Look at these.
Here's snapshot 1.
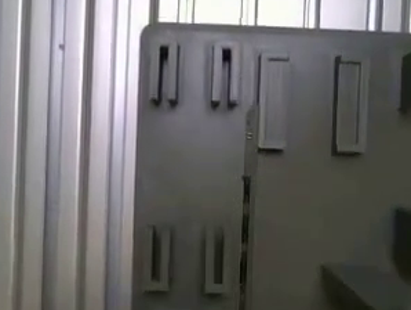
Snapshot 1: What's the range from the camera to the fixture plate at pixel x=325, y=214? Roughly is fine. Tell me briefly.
Roughly 0.33 m from the viewpoint.

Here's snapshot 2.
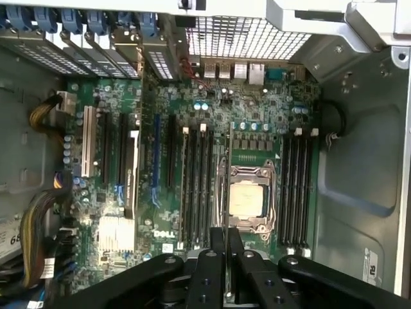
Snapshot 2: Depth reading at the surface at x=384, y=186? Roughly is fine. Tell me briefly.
Roughly 0.20 m from the viewpoint.

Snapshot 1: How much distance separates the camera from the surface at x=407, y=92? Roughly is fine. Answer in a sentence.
It's about 0.33 m away.

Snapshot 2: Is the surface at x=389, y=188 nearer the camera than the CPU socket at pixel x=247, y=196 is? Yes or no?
Yes.

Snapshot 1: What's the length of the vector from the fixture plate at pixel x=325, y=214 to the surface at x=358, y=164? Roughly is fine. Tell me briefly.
Looks like 0.04 m.

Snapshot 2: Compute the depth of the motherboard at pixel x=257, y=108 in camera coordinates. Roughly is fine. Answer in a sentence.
The motherboard at pixel x=257, y=108 sits about 0.32 m away.

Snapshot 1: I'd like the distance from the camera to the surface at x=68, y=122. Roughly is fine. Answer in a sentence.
Its depth is about 0.34 m.

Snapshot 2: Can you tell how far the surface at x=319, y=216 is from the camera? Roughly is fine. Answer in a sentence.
It's 0.31 m away.

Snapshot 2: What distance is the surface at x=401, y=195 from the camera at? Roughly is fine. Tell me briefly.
Estimated at 0.17 m.

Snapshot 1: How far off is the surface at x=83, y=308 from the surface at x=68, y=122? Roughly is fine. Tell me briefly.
Around 0.12 m, point to point.

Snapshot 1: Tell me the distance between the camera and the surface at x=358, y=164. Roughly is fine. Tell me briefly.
Maybe 0.33 m.

